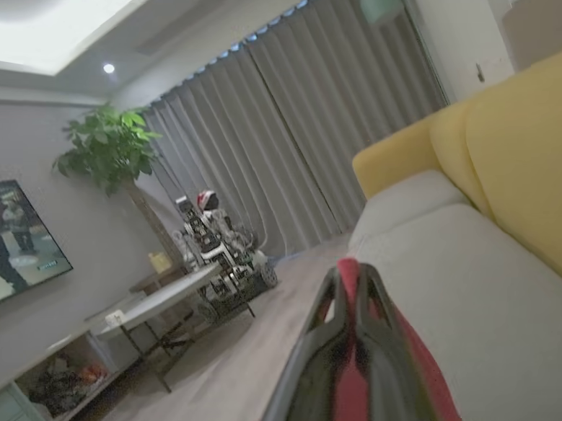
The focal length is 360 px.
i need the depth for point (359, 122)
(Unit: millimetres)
3406 millimetres.
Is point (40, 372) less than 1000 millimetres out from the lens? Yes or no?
No.
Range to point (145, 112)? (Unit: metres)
4.108 metres.
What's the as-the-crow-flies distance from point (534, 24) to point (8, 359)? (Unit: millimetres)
3021 millimetres.
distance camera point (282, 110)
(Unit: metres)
3.654 metres.
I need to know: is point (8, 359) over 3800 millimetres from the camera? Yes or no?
No.
